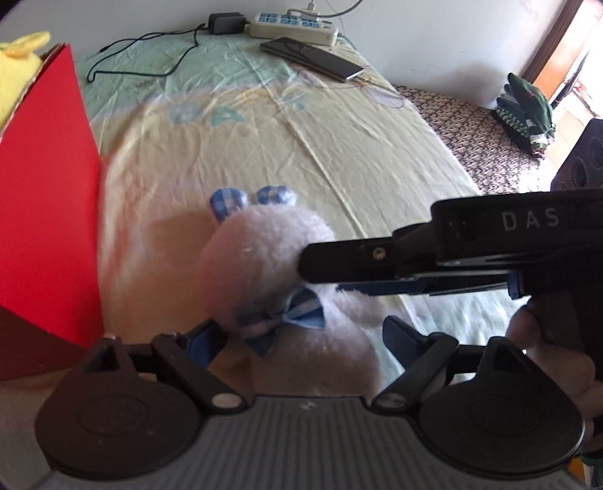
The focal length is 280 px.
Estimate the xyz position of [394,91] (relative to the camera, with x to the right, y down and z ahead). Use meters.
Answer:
(0.129, -0.245, 0.370)

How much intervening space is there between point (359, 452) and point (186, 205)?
205 mm

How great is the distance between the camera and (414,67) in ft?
2.174

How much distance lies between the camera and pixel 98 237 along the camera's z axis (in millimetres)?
170

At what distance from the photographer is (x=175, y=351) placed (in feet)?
0.264

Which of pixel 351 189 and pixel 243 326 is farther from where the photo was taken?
pixel 351 189

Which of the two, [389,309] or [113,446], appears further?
[389,309]

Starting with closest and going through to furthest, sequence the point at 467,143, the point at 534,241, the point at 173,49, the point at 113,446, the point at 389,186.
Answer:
the point at 113,446
the point at 534,241
the point at 389,186
the point at 173,49
the point at 467,143

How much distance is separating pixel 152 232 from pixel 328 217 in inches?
5.41

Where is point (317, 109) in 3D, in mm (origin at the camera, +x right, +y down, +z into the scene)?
(7, -167, 301)

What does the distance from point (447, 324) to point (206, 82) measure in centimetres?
37.5

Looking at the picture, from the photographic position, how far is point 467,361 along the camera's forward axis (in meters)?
0.082

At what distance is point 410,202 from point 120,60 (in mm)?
500

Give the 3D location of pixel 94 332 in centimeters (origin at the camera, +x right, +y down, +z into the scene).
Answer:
(-13.1, 4.9, 12.7)

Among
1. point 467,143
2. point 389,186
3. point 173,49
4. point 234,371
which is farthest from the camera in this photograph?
point 467,143

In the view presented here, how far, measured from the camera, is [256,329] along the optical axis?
4.81 inches

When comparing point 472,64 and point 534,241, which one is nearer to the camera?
point 534,241

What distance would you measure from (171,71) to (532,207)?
1.390 ft

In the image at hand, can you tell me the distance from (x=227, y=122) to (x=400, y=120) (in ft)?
0.727

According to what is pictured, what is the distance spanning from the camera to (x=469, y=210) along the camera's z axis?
0.239ft

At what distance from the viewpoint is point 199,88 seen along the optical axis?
0.284m

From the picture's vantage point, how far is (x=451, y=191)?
0.281 meters

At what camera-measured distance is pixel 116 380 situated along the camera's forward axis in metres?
0.056
